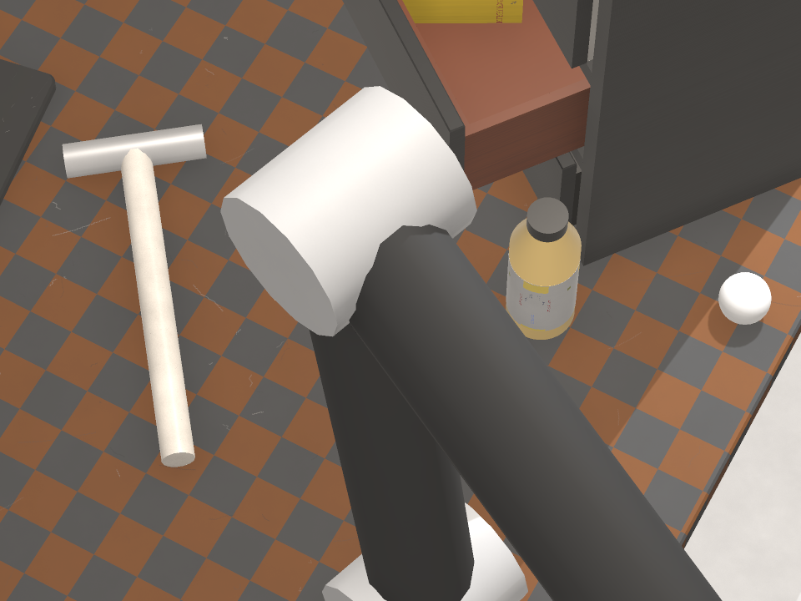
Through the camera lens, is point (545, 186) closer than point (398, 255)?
No

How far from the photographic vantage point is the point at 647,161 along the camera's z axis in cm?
206.5

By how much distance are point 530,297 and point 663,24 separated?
0.272m

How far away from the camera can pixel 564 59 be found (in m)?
2.094

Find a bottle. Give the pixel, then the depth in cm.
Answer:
[543,270], 204.7 cm

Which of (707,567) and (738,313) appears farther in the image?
(707,567)

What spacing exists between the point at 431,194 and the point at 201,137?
704 mm

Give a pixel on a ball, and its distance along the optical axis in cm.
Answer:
(744, 298), 211.4 cm

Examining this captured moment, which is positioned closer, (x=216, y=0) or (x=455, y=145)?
(x=455, y=145)

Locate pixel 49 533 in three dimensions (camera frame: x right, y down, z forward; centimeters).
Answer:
(-25.8, 17.2, 207.0)

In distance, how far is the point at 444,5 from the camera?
6.848 feet

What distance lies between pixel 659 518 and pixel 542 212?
0.549 meters

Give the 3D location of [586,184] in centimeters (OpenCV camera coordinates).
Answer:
(13.7, -8.5, 207.5)

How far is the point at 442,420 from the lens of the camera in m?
1.504

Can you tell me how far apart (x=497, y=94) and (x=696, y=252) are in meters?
0.217

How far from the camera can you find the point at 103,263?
7.132 ft

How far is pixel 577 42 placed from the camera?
6.313 feet

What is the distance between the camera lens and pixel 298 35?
226.9 centimetres

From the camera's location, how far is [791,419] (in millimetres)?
3046
